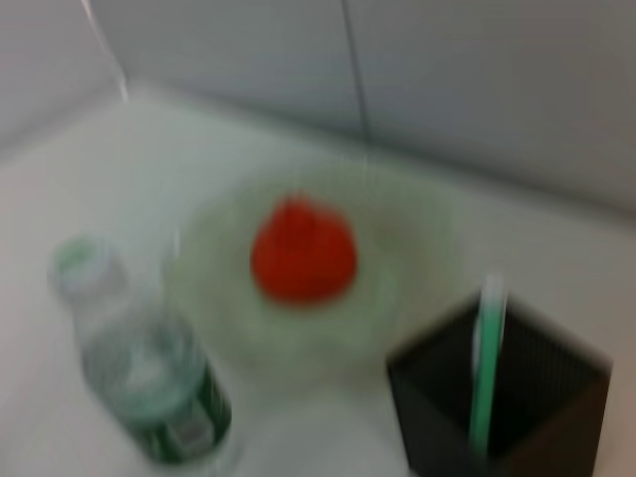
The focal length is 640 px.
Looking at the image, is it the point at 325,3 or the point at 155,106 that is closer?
the point at 325,3

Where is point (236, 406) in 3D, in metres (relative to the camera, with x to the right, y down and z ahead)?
(-0.054, 0.111, 0.424)

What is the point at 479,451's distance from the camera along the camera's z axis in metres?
0.266

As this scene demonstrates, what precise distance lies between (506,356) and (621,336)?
4.72 inches

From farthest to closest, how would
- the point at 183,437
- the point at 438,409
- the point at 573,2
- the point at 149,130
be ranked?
the point at 149,130 → the point at 573,2 → the point at 183,437 → the point at 438,409

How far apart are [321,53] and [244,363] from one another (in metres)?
0.319

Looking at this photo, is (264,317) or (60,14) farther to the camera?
(60,14)

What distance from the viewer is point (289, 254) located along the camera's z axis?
0.458 meters

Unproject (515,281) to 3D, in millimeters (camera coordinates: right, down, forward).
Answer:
(142, 31, 461)

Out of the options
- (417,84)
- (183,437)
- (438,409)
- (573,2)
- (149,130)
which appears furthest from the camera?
(149,130)

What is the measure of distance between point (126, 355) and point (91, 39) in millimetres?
641

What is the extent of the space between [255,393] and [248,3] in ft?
1.307

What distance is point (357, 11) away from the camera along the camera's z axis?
1.831ft

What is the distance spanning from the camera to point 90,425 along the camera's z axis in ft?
1.445

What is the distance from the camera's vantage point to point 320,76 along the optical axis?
64.0cm

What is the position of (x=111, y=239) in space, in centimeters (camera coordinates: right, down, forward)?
(-19.3, 0.1, 60.3)

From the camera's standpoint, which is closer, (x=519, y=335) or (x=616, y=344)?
(x=519, y=335)

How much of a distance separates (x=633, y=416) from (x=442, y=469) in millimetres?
130

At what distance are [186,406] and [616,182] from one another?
0.363m

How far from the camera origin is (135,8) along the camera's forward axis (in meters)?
0.775

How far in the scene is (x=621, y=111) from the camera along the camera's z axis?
457 millimetres

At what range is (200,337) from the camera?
1.530ft

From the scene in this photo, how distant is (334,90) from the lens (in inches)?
25.16
